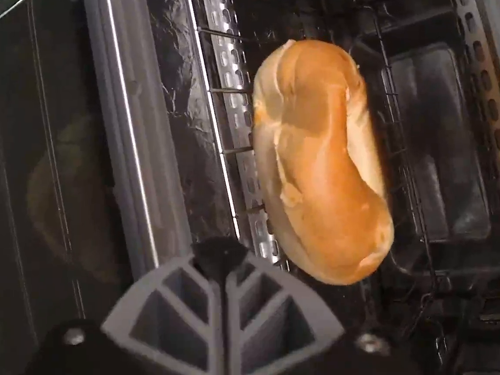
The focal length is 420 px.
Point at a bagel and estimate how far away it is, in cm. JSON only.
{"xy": [323, 159], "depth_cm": 15.4}
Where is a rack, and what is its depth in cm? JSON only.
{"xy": [227, 98], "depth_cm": 27.8}
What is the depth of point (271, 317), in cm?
8.6
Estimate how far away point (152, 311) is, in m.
0.091
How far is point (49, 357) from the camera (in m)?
0.070
